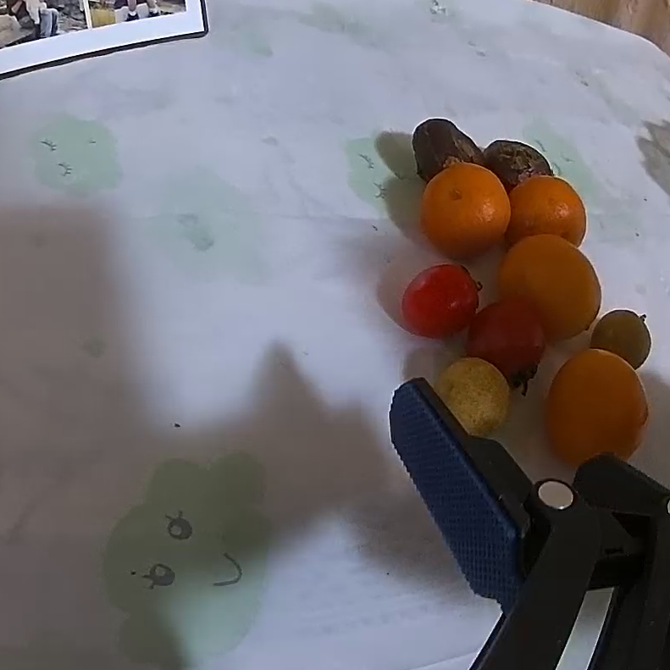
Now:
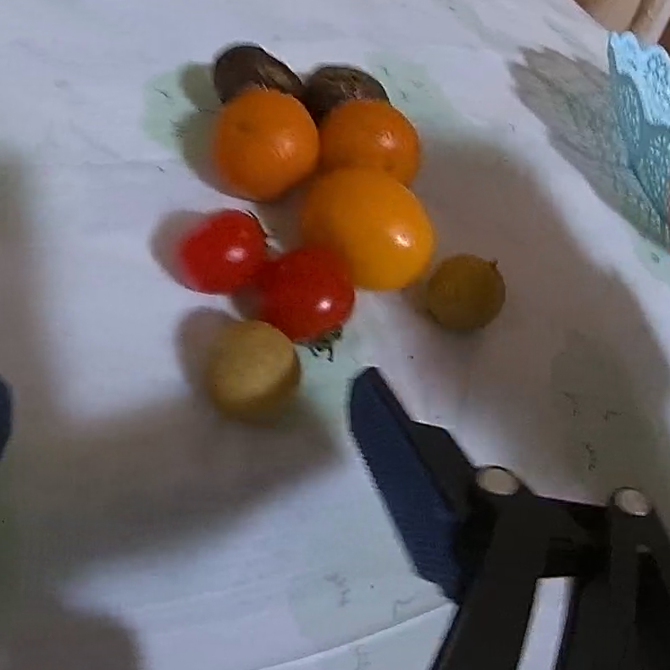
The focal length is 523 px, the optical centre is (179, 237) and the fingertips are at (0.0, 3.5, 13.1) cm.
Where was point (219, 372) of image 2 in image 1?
[454, 401]
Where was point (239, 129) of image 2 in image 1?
[450, 196]
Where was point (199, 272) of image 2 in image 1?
[422, 318]
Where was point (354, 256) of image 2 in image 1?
[544, 309]
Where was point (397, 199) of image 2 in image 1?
[575, 261]
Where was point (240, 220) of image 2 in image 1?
[458, 275]
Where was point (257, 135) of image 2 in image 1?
[466, 202]
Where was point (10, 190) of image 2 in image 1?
[241, 234]
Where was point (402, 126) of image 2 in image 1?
[574, 199]
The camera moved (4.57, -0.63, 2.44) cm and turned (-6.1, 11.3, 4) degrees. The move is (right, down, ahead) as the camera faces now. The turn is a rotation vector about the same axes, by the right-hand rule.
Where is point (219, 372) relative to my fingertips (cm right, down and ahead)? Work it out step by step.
In image 1: (454, 401)
Lens distortion: too large to triangulate
Depth ≈ 13.0 cm
Right of the camera = (x - centre x) · depth / focal length = (219 - 179) · 13.0 / 523 = 1.0 cm
Down from the camera = (y - centre y) · depth / focal length = (372 - 237) · 13.0 / 523 = 3.4 cm
From the fingertips = (right, down, depth) - fingertips = (1.0, 3.4, 13.0) - (0.0, 3.5, 13.1) = (1.0, -0.1, -0.1) cm
Would closing now pinch that exact spot? yes
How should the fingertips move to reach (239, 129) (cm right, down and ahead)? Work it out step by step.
In image 1: (450, 196)
Lens distortion: too large to triangulate
Depth ≈ 17.5 cm
Right of the camera = (x - centre x) · depth / focal length = (239 - 179) · 17.5 / 523 = 2.0 cm
Down from the camera = (y - centre y) · depth / focal length = (129 - 237) · 17.5 / 523 = -3.6 cm
From the fingertips = (right, down, depth) - fingertips = (2.0, -3.6, 17.5) - (0.0, 3.5, 13.1) = (2.0, -7.1, 4.4) cm
Would closing now pinch that exact spot? no
